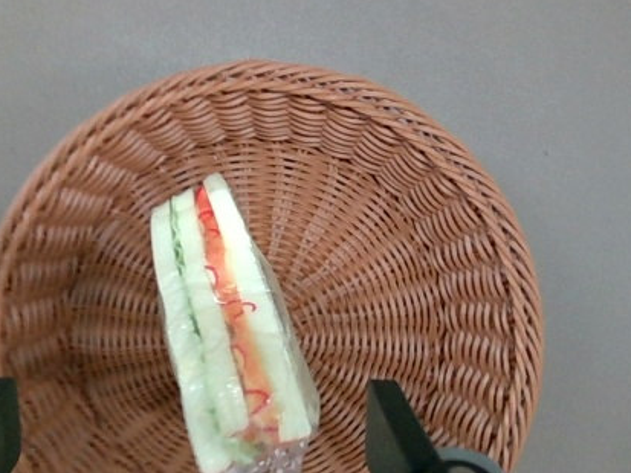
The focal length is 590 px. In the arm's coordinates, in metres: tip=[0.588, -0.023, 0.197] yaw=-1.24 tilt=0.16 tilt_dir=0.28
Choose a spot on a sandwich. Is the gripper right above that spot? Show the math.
Sandwich: at (225, 337)
Spot straight below the gripper: (211, 314)
Error right in the image: about 0.006 m
Error up in the image: about -0.010 m
Image right, in the arm's axes = (cos(yaw), sin(yaw)) = (cos(-1.24), sin(-1.24)) = (0.325, -0.946)
Image up, in the arm's axes = (-sin(yaw), cos(yaw)) = (0.946, 0.325)
Move = error right * image right + error up * image up = 0.006 * (0.325, -0.946) + (-0.010) * (0.946, 0.325) = (-0.008, -0.009) m
New position = tip + move = (0.588, -0.023) + (-0.008, -0.009) = (0.580, -0.032) m
Length of the move = sqrt((-0.008)^2 + (-0.009)^2) = 0.012 m
Lined up (within 0.02 m)? 0.012 < 0.02, so yes
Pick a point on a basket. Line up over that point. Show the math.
Basket: at (405, 238)
Spot straight below the gripper: (211, 314)
Error right in the image: about 0.110 m
Error up in the image: about 0.027 m
Image right, in the arm's axes = (cos(yaw), sin(yaw)) = (cos(-1.24), sin(-1.24)) = (0.325, -0.946)
Image up, in the arm's axes = (-sin(yaw), cos(yaw)) = (0.946, 0.325)
Move = error right * image right + error up * image up = 0.110 * (0.325, -0.946) + 0.027 * (0.946, 0.325) = (0.061, -0.095) m
New position = tip + move = (0.588, -0.023) + (0.061, -0.095) = (0.649, -0.118) m
Length of the move = sqrt(0.061^2 + (-0.095)^2) = 0.113 m
Already lined up (within 0.02 m)? 0.113 >= 0.02, so no
